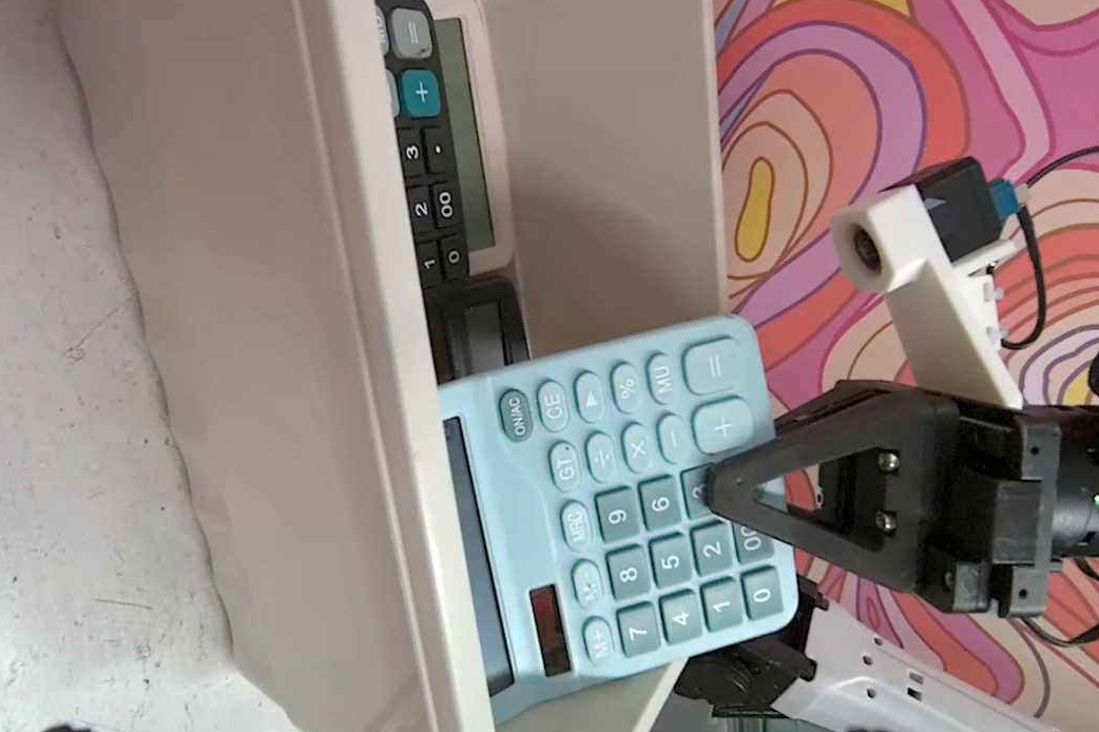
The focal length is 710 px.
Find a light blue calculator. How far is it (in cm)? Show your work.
Location: (620, 582)
Opposite edges: (589, 348), (653, 667)
Span in pixels = sqrt((653 - 589)^2 + (667 - 348)^2) = 325 px
Actual span ≈ 12.0 cm
Depth = focal length * actual span / span in pixels = 710 * 12.0 / 325 = 26.2 cm
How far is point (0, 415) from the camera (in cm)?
21.2
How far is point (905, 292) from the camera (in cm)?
28.1
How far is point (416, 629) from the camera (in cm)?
16.8
